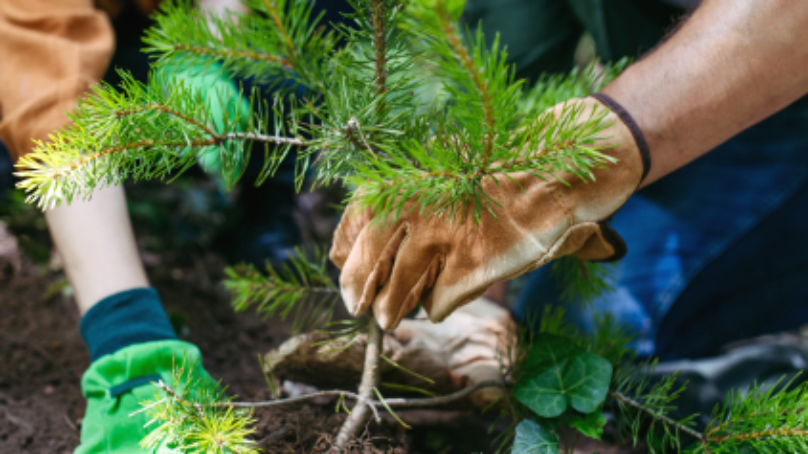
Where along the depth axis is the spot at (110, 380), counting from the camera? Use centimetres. 56.5 cm
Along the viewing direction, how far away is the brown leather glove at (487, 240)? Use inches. 18.8 in
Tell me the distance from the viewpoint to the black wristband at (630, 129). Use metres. 0.484 m
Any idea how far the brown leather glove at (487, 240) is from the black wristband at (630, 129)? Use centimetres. 10.8 cm
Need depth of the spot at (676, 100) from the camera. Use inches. 19.9 in
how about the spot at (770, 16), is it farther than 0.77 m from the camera no
